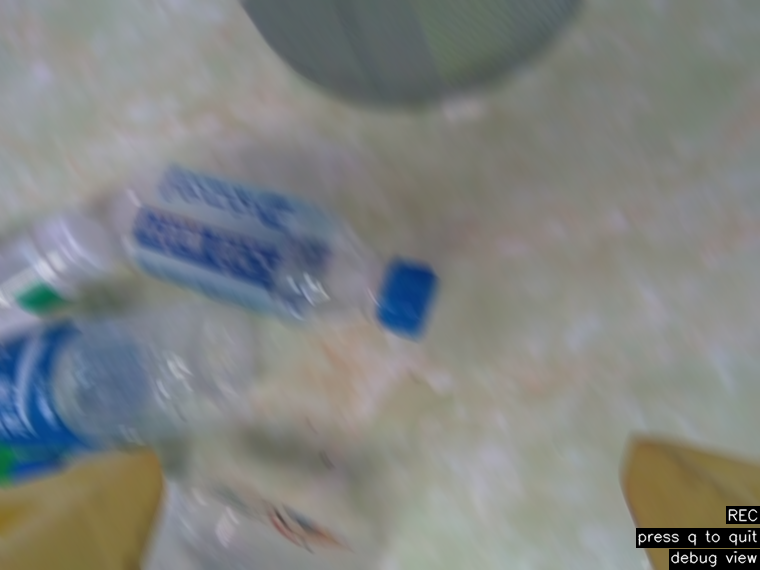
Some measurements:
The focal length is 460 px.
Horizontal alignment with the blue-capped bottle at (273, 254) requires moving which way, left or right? left
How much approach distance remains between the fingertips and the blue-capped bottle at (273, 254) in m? 0.12 meters
